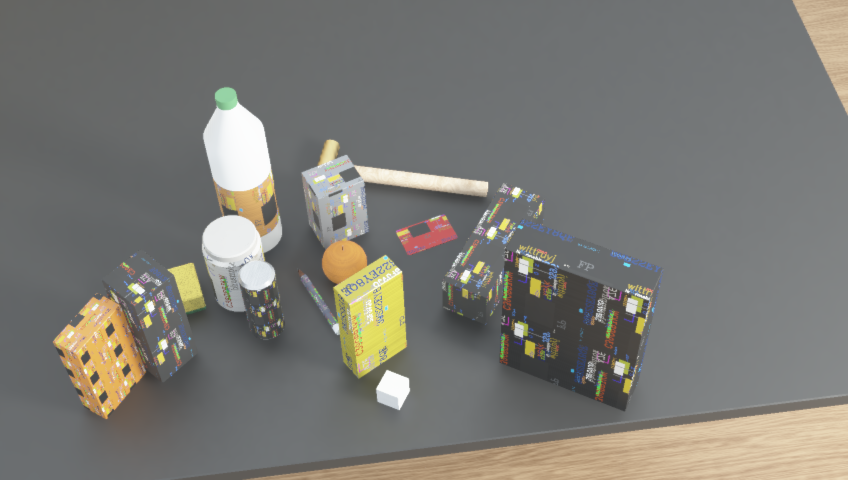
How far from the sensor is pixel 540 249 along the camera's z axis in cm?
154.3

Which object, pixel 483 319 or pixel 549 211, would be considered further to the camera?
pixel 549 211

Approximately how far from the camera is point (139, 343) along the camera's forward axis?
5.578 ft

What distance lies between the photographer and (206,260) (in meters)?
1.749

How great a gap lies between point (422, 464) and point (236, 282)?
997mm

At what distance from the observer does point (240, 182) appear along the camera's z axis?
1.758m

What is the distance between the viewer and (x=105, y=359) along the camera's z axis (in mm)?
1649

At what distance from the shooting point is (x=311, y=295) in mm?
1834

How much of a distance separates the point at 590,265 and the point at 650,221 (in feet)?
1.398

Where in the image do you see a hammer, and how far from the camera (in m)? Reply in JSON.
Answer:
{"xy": [409, 177], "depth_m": 1.956}

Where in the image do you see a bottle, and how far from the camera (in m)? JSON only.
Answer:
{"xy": [242, 167], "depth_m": 1.735}

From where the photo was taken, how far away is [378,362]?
5.758 ft

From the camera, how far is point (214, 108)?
2.098 m

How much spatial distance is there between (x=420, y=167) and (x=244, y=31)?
1.557ft

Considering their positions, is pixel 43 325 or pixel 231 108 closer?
pixel 231 108

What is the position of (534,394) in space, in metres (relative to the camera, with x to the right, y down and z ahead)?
(0.159, 0.223, 1.726)

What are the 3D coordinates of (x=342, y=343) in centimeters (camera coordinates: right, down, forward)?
(-11.7, 14.9, 172.2)

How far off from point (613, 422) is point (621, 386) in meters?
0.065
